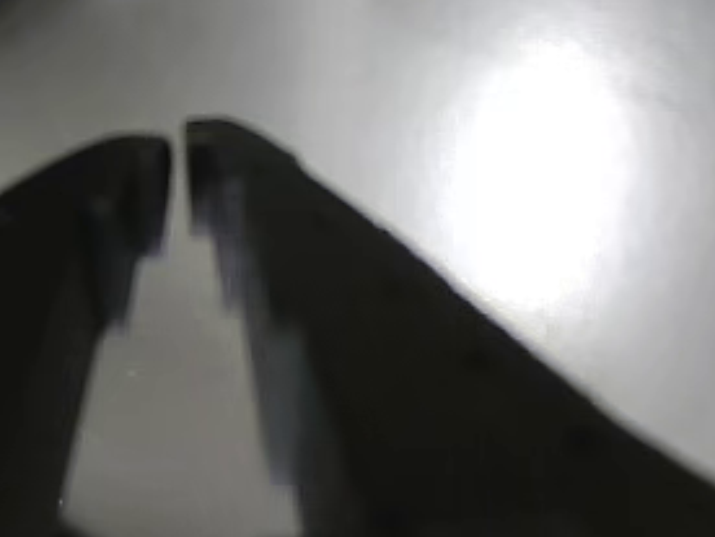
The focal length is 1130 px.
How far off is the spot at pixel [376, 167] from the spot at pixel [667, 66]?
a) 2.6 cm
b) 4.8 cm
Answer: b
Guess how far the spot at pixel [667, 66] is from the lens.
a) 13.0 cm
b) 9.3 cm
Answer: a
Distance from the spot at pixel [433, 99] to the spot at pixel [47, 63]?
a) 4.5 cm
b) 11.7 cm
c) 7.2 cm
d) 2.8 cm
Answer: c
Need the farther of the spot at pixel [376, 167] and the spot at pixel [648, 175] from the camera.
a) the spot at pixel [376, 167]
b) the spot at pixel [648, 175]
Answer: a
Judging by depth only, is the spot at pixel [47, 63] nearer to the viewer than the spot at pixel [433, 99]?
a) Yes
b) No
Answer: b
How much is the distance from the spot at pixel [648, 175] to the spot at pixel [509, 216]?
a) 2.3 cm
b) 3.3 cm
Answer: a
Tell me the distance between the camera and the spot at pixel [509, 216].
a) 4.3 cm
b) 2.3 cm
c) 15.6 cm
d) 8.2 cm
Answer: c
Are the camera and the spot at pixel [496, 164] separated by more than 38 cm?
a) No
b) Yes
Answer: a
